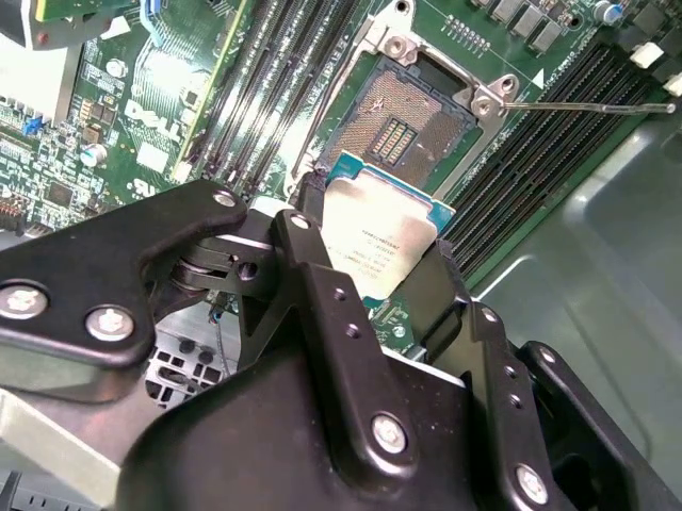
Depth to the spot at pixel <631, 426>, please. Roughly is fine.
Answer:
The camera is 139 mm from the spot at pixel <631, 426>.
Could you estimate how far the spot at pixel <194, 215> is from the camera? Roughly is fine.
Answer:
Around 94 mm.
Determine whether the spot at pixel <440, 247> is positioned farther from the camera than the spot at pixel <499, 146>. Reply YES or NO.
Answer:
NO
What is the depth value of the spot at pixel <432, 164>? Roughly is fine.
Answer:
The spot at pixel <432, 164> sits about 201 mm away.
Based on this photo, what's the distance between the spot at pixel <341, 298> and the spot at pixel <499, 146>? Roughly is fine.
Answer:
The distance is about 145 mm.
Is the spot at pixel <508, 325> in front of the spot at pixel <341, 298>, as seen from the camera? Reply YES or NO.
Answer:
NO
